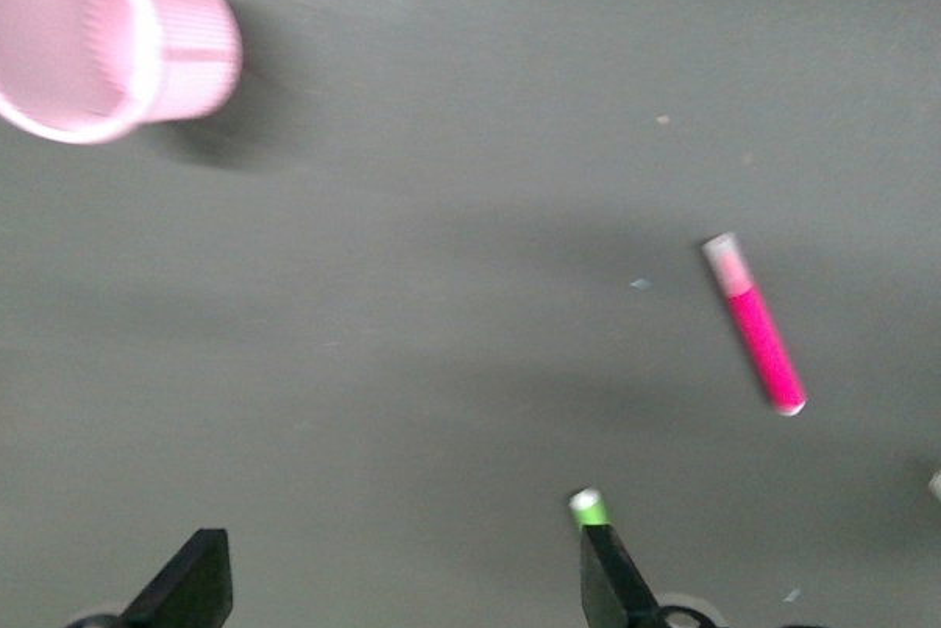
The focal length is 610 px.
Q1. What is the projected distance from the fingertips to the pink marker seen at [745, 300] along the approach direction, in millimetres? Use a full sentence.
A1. The forward distance from the fingertips along the tool axis to the pink marker seen at [745, 300] is 211 mm.

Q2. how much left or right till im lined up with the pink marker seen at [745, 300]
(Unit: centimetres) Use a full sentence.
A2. Relative to the jaws, the side-to-side position of the pink marker seen at [745, 300] is 19.3 cm right.

